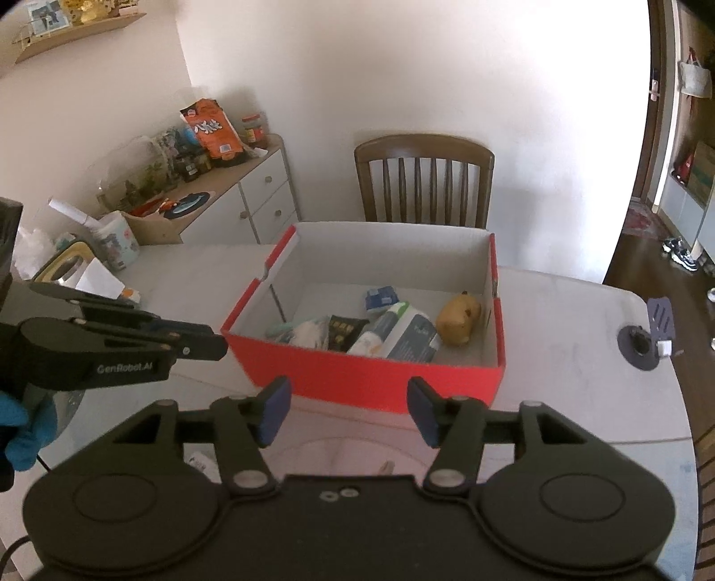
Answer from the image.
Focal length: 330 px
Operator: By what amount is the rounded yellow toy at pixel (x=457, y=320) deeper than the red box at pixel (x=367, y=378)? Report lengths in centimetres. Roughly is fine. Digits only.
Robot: 7
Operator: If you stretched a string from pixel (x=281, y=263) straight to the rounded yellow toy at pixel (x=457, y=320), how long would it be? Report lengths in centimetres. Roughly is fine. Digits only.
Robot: 24
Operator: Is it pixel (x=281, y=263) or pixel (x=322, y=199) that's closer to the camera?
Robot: pixel (x=281, y=263)
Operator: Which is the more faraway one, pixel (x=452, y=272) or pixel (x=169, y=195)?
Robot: pixel (x=169, y=195)
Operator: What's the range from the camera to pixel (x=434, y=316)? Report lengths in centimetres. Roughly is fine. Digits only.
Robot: 45
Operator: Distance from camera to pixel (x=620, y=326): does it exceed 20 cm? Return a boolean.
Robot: true
